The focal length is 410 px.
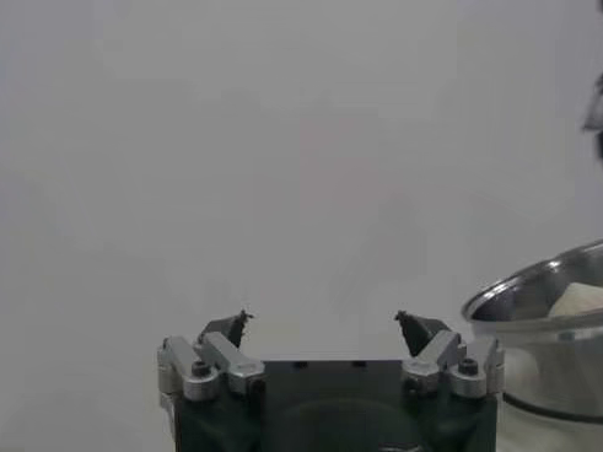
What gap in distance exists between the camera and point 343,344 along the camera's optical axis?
61.4cm

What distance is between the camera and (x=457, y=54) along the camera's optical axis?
0.661 meters

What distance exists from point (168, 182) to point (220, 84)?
17.0 cm

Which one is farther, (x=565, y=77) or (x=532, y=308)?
(x=565, y=77)

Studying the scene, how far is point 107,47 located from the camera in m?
0.606

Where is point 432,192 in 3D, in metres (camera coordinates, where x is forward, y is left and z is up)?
(0.642, -0.209, 0.054)

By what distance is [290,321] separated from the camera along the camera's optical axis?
0.610 m

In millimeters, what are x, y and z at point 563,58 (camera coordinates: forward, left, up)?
(677, -442, 283)

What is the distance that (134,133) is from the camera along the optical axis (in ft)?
1.990

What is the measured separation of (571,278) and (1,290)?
76.3 centimetres

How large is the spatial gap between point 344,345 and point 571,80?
581mm

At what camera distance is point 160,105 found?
24.04 inches

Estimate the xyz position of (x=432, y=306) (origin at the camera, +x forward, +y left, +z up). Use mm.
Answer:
(626, -204, -125)

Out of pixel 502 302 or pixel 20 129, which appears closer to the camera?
pixel 502 302

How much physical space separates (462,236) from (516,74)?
28.9 cm

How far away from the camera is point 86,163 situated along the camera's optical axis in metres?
0.600

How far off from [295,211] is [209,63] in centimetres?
26.4

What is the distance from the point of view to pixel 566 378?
27.8 centimetres

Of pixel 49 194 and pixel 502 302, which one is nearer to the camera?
pixel 502 302

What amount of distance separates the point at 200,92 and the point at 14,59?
278 millimetres

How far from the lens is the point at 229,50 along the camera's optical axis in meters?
0.625
